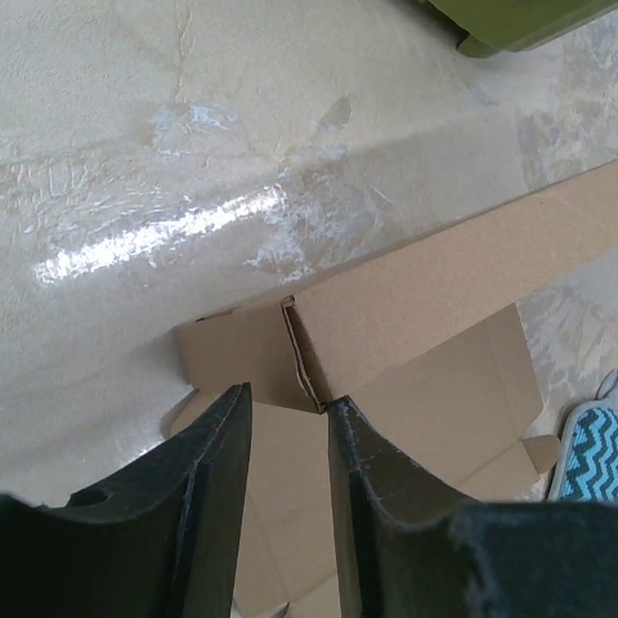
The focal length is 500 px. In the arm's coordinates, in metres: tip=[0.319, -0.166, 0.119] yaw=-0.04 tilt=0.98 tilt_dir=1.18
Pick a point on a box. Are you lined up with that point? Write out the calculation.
Box: pixel (412, 331)
Going straight down, the gripper lands at: (281, 394)
Offset right in the picture: about 0.036 m
Offset up in the picture: about 0.019 m
Picture right, in the arm's axes = (cos(yaw), sin(yaw)) = (cos(-0.04), sin(-0.04)) = (0.999, -0.040)
Picture up, in the arm's axes = (-sin(yaw), cos(yaw)) = (0.040, 0.999)
Move = offset right * picture right + offset up * picture up = 0.036 * (0.999, -0.040) + 0.019 * (0.040, 0.999) = (0.037, 0.018) m
New position = tip + move = (0.319, -0.166) + (0.037, 0.018) = (0.356, -0.148) m
Distance to move = sqrt(0.037^2 + 0.018^2) = 0.041 m
Lined up (within 0.02 m)? 0.041 >= 0.02, so no
